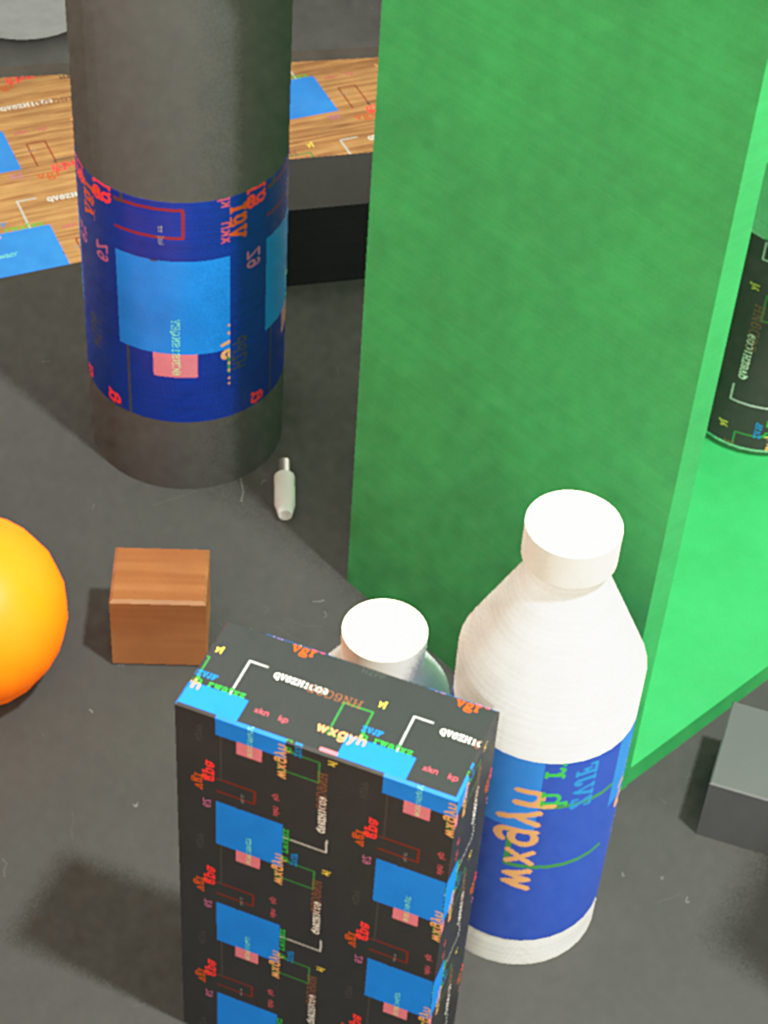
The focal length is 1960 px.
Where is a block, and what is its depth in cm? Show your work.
Location: (160, 606)
Edges: (158, 663), (160, 549)
Apparent span = sqrt((160 - 158)**2 + (663 - 549)**2) = 114 px
Physical span ~ 4.7 cm
Depth = focal length * physical span / apparent span = 1960 * 4.7 / 114 = 80.8 cm
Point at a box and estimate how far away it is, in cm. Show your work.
Location: (324, 837)
Edges: (178, 818), (477, 861)
Apparent span = sqrt((477 - 178)**2 + (861 - 818)**2) = 302 px
Physical span ~ 9.4 cm
Depth = focal length * physical span / apparent span = 1960 * 9.4 / 302 = 61.0 cm
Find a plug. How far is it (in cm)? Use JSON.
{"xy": [284, 490], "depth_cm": 87.0}
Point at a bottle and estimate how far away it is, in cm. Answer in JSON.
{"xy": [551, 727], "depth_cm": 61.8}
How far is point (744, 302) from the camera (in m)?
0.850
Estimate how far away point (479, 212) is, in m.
0.664
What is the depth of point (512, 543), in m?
0.737
